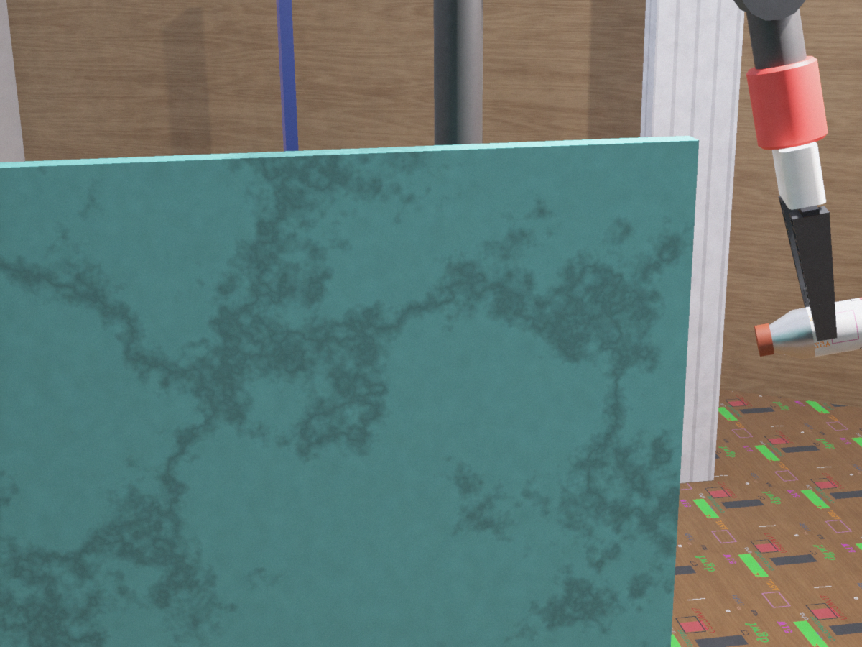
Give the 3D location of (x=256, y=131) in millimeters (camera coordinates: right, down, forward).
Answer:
(-654, -716, 4499)

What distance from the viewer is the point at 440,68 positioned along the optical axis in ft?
3.545

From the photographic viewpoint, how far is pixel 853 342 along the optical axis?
3.673 feet

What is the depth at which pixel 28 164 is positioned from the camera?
78.3cm

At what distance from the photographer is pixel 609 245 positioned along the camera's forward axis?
0.854 metres

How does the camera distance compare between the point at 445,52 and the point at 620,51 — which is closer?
the point at 445,52

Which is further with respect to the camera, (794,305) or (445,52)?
(794,305)

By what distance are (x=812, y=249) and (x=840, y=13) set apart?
2782 millimetres

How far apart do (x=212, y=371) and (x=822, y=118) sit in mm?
594

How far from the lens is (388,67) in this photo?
4.208m

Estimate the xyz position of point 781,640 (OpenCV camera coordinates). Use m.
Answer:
(0.761, 0.689, 2.616)

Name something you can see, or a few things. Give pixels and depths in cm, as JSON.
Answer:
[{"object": "bottle", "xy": [802, 334], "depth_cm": 112.3}]

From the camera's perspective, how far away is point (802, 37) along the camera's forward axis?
106.2 centimetres

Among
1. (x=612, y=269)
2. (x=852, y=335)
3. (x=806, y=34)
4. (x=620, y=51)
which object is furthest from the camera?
(x=620, y=51)

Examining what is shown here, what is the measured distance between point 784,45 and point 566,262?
0.354 metres

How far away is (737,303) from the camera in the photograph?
395.1 cm

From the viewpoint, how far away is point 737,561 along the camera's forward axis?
2949 millimetres

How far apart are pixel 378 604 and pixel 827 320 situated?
497 millimetres
